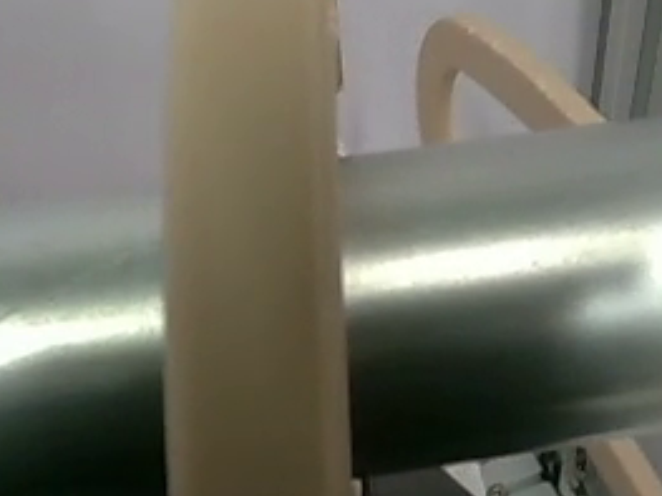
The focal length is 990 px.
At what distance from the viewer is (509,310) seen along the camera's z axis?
0.074m

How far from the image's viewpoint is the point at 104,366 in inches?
2.93

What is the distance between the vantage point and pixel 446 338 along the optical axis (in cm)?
7.5

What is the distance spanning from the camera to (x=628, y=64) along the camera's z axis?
0.421 metres

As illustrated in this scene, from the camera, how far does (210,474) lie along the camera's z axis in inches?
2.16

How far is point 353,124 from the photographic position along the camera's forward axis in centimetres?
41.4

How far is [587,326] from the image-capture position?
0.243ft

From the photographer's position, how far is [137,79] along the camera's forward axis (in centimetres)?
36.2
